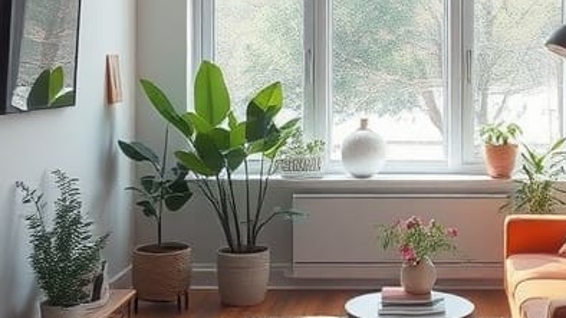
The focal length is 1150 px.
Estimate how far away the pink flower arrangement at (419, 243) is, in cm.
468.0
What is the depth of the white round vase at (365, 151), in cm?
682.8
